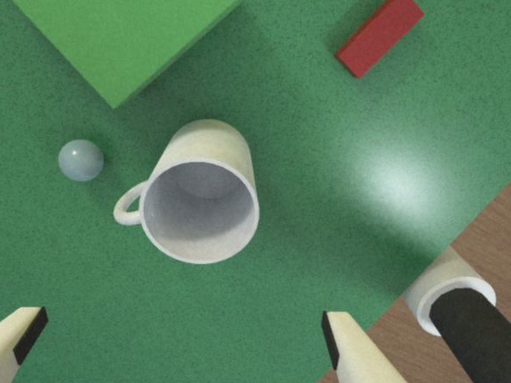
sideways move needed to align with the ball at x=81, y=160? Measure in inches.
Answer: Left by 4.9 in.
Need to align with the block at x=379, y=33: what's my horizontal and vertical correction? Measure in inches.
Answer: Right by 5.3 in, then up by 2.8 in.
how much do we shift the wrist sideways to center the fingers on the surface at x=243, y=264
Measure in inches.
Answer: Right by 1.0 in.
